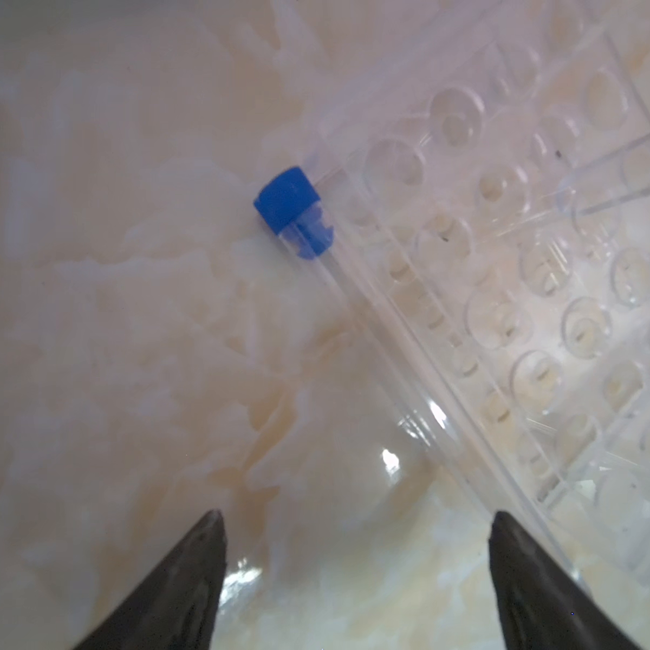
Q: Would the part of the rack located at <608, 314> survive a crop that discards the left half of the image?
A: yes
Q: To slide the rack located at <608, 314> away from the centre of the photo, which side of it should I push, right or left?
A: left
